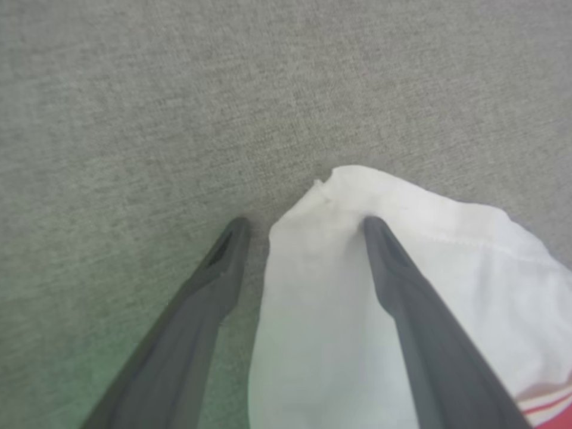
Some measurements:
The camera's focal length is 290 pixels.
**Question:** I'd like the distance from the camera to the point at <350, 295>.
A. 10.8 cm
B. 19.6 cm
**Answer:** A

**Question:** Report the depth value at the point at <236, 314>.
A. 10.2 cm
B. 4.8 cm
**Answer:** A

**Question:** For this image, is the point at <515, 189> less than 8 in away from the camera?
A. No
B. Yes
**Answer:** B

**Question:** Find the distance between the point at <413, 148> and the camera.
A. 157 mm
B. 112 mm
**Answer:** B

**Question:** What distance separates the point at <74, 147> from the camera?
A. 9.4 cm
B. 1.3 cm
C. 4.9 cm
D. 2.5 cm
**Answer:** A

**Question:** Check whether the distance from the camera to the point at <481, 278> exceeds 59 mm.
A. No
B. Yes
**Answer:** B

